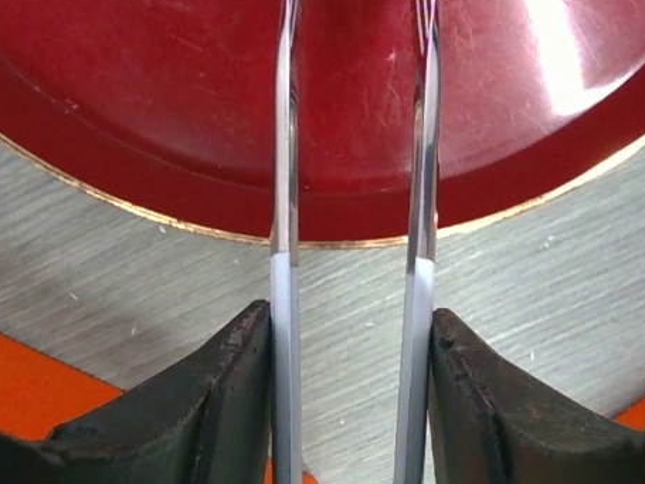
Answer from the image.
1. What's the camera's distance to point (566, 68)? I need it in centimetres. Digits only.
19.3
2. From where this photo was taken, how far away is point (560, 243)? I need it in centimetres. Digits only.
21.9
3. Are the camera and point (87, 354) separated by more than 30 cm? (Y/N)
N.
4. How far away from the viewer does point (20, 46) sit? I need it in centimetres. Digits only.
19.2
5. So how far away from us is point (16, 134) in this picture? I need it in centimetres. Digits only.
18.2
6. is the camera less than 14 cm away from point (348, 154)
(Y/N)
N.
